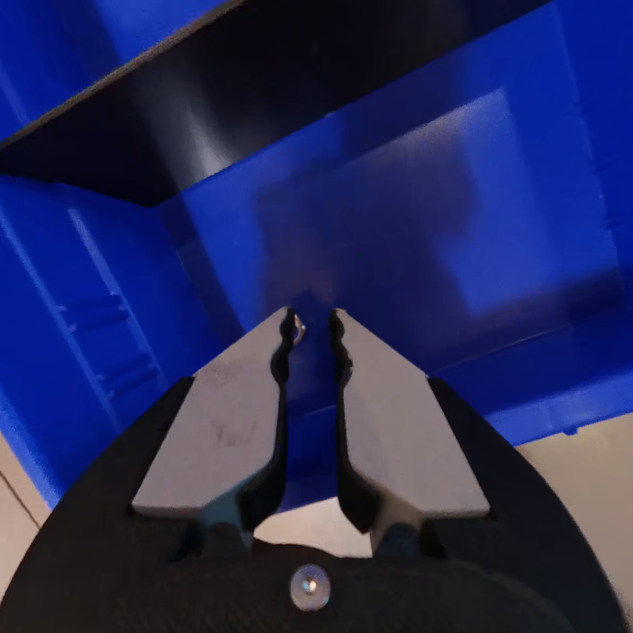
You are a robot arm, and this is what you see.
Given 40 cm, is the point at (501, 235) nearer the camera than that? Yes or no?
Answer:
yes
